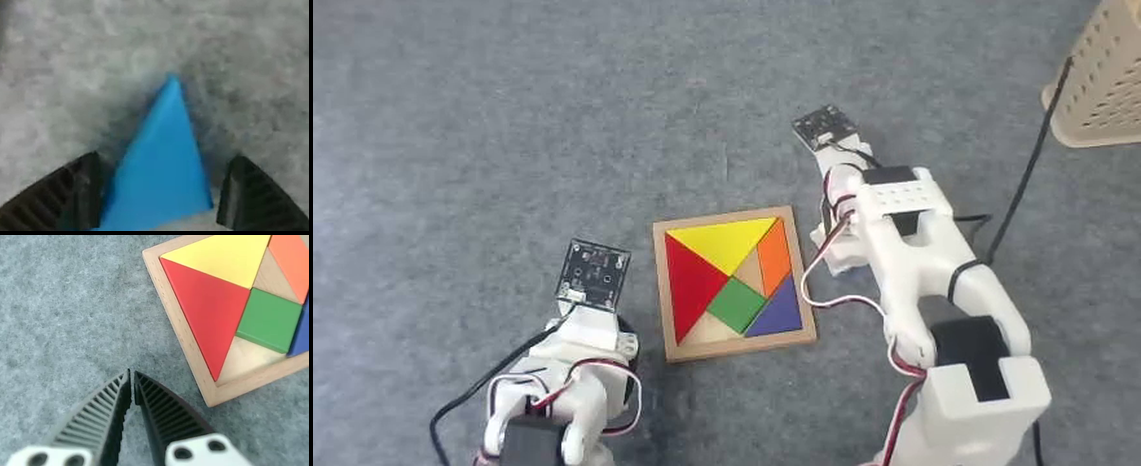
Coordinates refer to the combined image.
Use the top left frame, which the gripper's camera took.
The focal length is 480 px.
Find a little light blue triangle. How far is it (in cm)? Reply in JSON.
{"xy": [158, 144], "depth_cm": 10.8}
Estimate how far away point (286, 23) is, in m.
0.107
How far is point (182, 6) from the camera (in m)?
0.105
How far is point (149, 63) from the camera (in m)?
0.109
